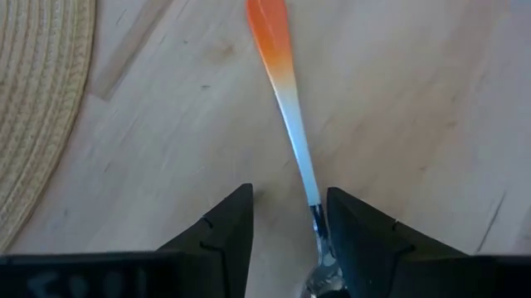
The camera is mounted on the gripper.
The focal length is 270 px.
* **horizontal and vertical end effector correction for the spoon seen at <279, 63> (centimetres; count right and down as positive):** (-0.5, -5.2)
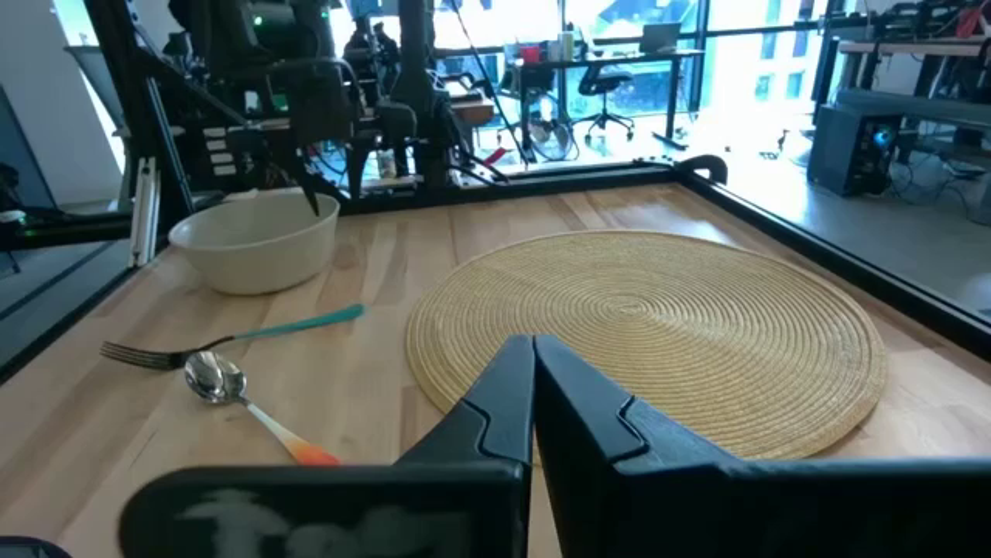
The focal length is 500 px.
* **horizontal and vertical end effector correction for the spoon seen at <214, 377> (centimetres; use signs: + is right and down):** (-21.6, 14.0)
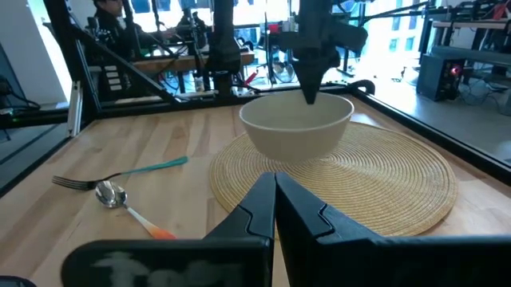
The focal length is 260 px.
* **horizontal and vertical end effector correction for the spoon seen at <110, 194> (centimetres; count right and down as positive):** (-21.6, 14.0)
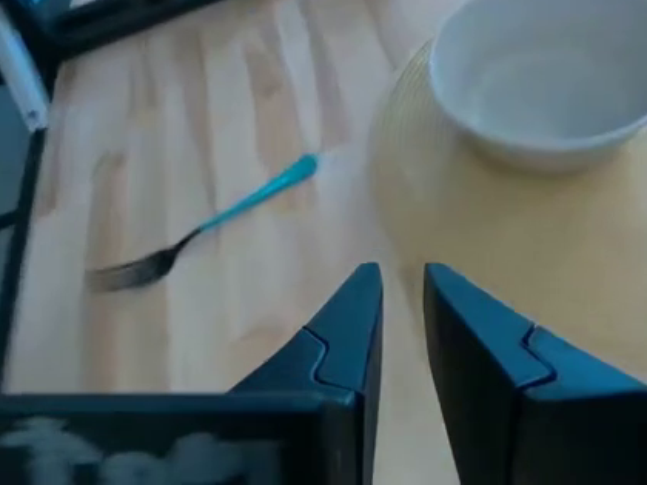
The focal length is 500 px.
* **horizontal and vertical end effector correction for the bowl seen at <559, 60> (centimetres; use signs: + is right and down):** (14.9, -2.4)
